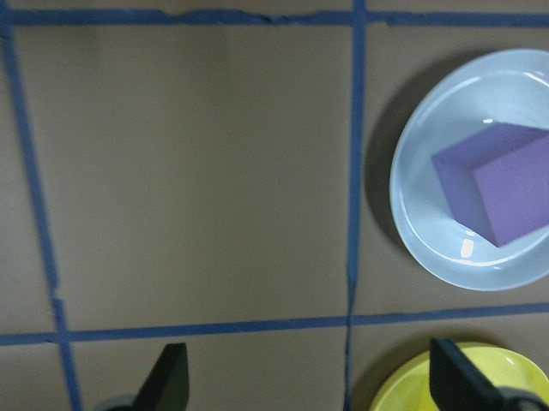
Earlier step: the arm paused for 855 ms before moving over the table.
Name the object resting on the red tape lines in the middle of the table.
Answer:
The tape lines on the table are blue, not red, and no object is resting on them in the middle.
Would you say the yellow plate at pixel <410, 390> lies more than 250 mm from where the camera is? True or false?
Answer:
True
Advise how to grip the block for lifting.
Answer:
Grip it by two opposite sides.
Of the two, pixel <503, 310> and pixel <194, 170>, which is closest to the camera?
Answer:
That would be pixel <194, 170>.
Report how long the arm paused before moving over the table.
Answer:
The arm paused for 855 ms.
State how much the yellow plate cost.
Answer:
The photo can't tell what the yellow plate cost.
